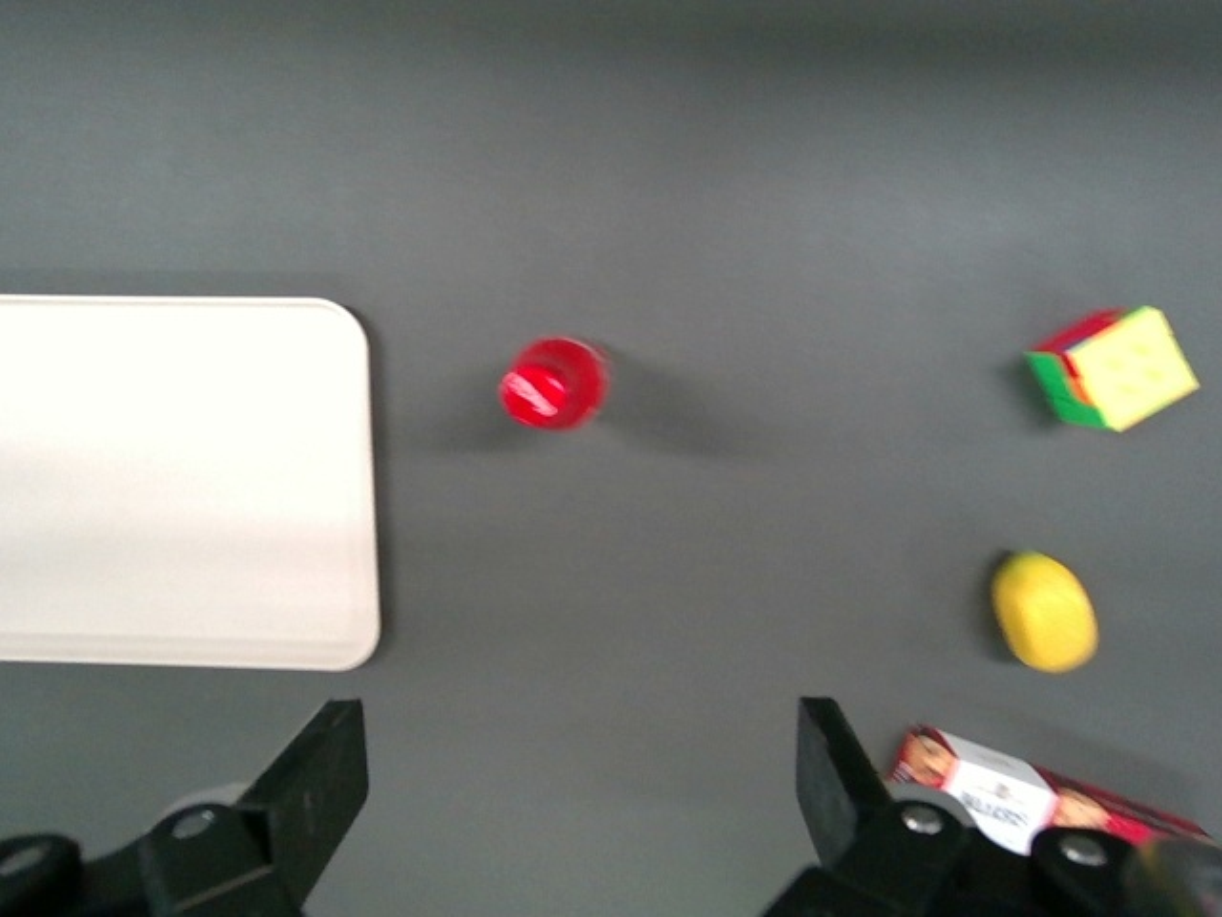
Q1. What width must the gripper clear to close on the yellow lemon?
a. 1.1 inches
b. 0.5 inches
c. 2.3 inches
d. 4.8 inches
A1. c.

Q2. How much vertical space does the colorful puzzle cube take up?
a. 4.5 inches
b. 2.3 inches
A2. b.

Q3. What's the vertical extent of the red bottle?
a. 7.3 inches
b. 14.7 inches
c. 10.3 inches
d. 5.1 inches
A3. a.

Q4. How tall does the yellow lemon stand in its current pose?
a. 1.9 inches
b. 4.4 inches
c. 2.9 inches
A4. a.

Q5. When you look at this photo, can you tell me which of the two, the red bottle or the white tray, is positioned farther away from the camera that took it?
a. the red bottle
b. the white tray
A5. b.

